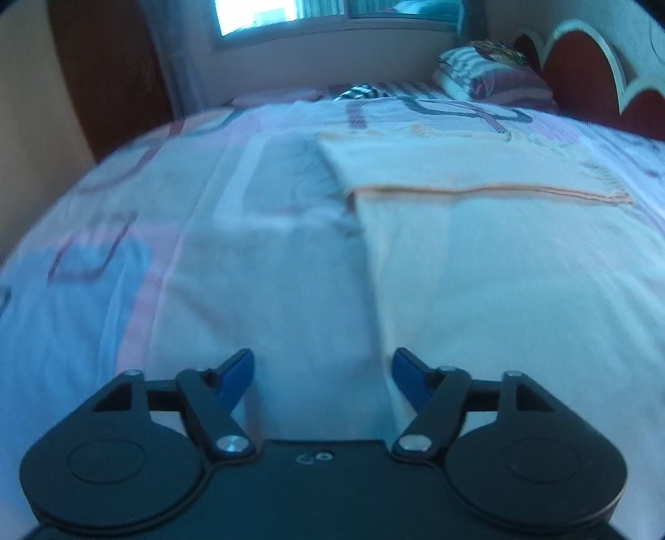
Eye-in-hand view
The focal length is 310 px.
1. Range to the spot at x=237, y=51?
(a) 101.2cm
(b) 150.1cm
(b)
2. Range to the spot at x=220, y=79?
(a) 162.1cm
(b) 349.9cm
(c) 755.6cm
(a)
3. Range to the spot at x=266, y=410?
(a) 4.6cm
(b) 14.4cm
(c) 8.2cm
(b)
4. Range to the spot at x=289, y=145?
(a) 37.3cm
(b) 10.5cm
(c) 19.7cm
(a)
5. Range to the spot at x=507, y=489?
(a) 19.9cm
(b) 4.1cm
(c) 11.8cm
(d) 6.9cm
(b)
6. Range to the spot at x=421, y=348?
(a) 26.5cm
(b) 15.5cm
(b)
